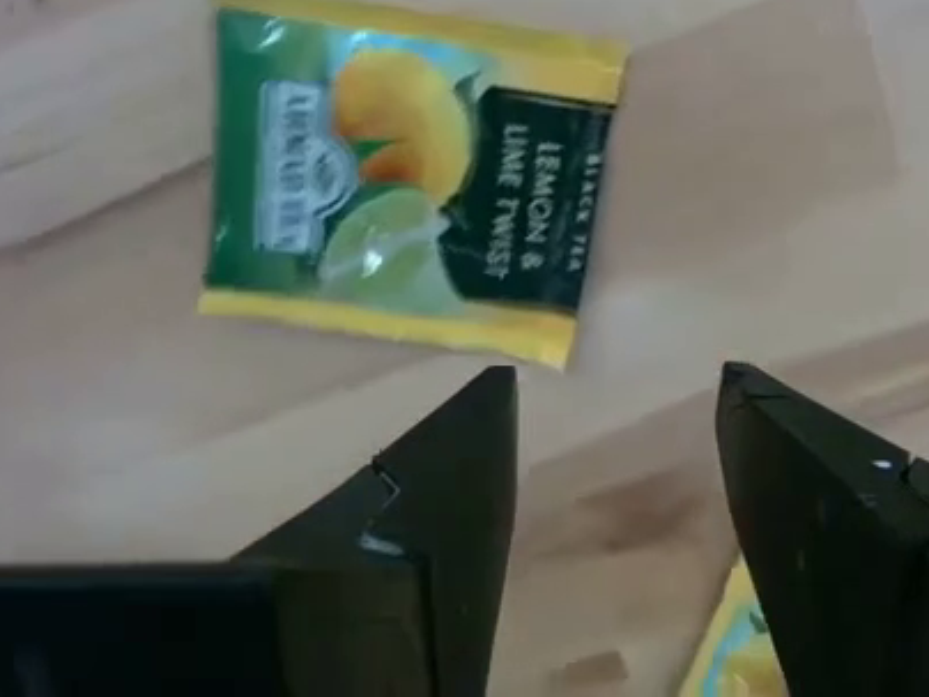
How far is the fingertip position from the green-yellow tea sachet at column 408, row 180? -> My estimate: 67 millimeters.
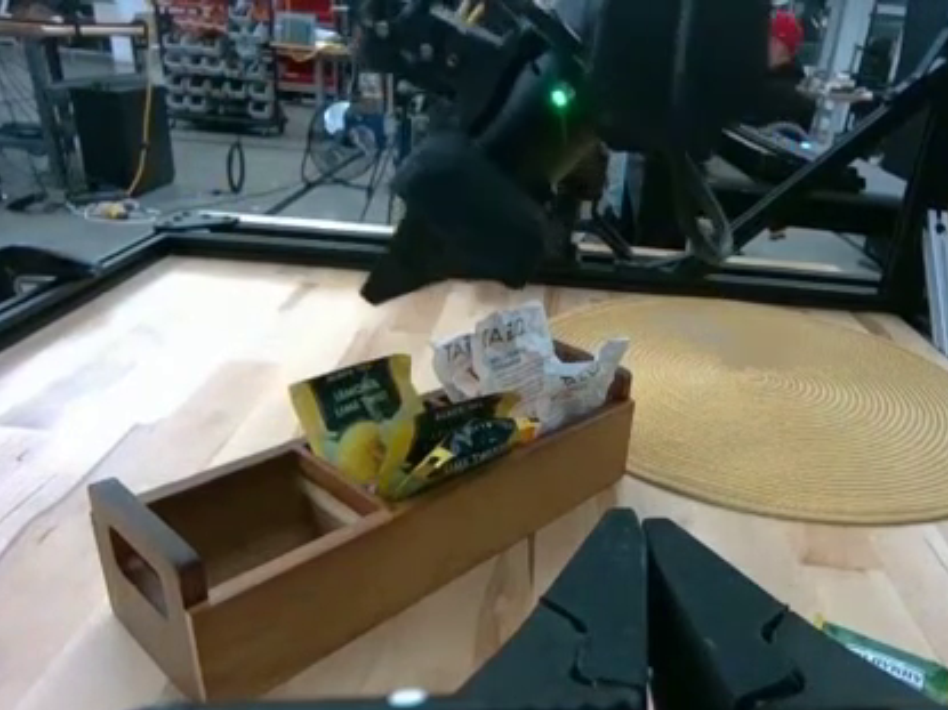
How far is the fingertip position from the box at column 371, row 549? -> My estimate: 182 millimeters.
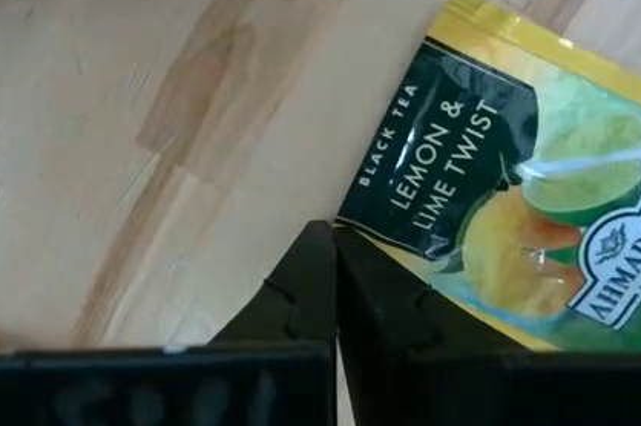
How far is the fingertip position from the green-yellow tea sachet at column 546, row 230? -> My estimate: 45 millimeters.
